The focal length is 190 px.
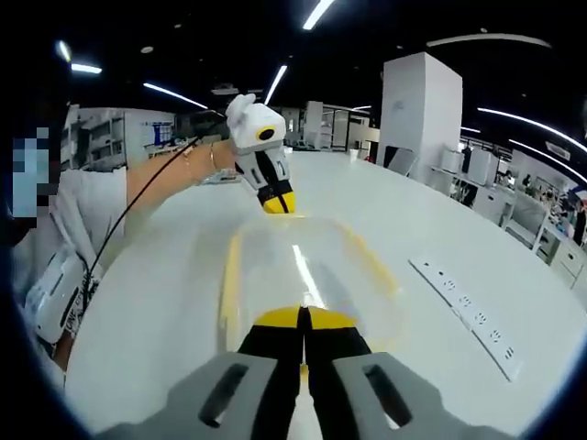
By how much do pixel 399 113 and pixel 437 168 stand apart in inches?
44.97

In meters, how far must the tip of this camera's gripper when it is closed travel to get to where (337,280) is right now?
0.150

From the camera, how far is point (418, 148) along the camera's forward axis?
2.296 meters

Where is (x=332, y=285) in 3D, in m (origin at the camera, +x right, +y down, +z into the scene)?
(0.042, 0.087, 0.261)

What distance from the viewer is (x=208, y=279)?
25.3 centimetres

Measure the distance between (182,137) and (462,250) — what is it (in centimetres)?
705.0

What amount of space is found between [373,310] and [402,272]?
10.3cm

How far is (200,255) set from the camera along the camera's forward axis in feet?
0.989

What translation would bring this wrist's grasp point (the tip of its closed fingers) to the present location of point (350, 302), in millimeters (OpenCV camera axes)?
(51, 48, 105)

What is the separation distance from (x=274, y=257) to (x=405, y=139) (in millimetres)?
3069

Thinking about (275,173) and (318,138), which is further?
(318,138)

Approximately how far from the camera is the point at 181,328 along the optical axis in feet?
0.558

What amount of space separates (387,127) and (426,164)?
102.2cm

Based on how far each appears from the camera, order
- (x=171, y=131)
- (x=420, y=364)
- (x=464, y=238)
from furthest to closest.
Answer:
(x=171, y=131) → (x=464, y=238) → (x=420, y=364)

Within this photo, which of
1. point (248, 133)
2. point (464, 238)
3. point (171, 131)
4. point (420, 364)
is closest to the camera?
point (420, 364)

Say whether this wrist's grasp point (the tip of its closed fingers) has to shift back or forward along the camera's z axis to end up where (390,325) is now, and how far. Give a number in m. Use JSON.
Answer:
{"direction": "forward", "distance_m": 0.067}

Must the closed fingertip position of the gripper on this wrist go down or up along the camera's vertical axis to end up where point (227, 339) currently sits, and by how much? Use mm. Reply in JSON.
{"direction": "down", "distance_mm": 71}

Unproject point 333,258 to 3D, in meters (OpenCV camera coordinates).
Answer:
(0.051, 0.058, 0.320)

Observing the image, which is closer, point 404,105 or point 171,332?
point 171,332

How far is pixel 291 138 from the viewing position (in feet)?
19.958

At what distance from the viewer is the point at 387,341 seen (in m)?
0.176

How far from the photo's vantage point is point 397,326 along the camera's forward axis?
7.58 inches

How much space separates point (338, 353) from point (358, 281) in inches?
8.67

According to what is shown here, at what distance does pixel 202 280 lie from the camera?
0.248 metres

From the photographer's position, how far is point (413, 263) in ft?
1.004

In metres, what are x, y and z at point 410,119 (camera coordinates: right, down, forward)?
(1.654, -1.606, 2.330)
